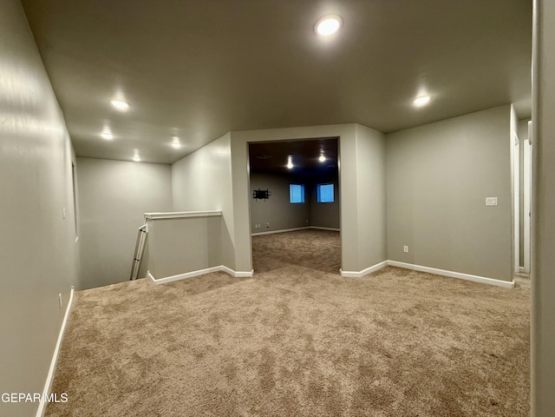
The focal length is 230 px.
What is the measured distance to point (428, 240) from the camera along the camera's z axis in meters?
3.63

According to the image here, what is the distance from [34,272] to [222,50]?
1942mm

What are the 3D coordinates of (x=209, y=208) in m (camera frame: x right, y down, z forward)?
(-1.33, -0.01, 4.54)

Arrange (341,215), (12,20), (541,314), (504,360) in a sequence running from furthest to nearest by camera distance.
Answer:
(341,215) > (504,360) > (12,20) > (541,314)

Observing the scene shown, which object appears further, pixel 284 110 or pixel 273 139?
pixel 273 139

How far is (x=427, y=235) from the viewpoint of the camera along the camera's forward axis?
3639mm

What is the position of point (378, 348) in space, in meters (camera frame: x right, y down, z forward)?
(0.80, 1.11, 1.84)

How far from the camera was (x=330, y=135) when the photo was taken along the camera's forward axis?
3.52 metres

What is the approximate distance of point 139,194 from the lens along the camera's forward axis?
6160 millimetres

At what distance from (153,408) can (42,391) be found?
2.20ft

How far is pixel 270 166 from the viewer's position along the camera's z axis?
25.0 ft

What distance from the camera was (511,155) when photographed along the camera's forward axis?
295 centimetres

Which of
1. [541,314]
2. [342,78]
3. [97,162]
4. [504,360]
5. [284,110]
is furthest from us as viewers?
[97,162]

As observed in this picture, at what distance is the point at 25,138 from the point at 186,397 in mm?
1865

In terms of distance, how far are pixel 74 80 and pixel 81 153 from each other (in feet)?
12.5

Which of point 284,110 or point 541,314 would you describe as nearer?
point 541,314

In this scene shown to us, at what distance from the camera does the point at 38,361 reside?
53.0 inches

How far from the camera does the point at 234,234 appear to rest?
12.2 feet

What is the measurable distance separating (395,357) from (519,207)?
3395mm

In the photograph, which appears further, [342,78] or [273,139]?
[273,139]

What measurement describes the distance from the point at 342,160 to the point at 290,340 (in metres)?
2.59

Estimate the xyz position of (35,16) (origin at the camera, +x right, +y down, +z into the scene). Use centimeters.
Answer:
(-149, -118, 143)

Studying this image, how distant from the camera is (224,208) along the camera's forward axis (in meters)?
3.99
